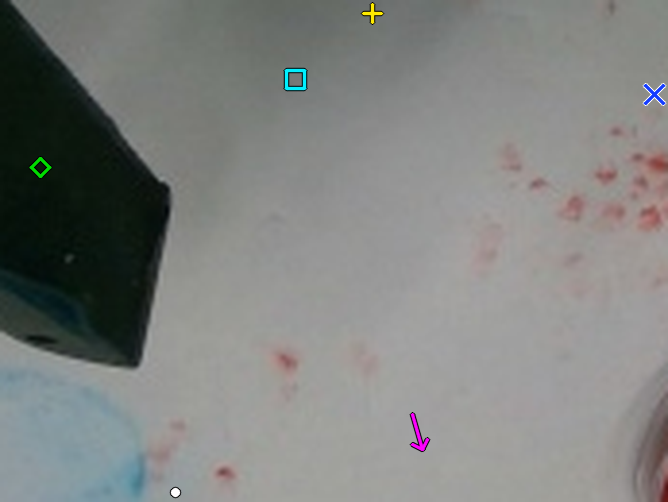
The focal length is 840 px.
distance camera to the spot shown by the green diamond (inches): 3.7
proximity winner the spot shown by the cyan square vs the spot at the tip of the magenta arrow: spot shown by the cyan square
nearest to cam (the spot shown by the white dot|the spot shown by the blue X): spot shown by the blue X
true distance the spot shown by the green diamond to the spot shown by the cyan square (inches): 1.8
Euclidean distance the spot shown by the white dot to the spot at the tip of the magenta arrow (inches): 1.9
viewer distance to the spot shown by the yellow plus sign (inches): 4.9
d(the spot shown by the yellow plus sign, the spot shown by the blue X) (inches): 2.0
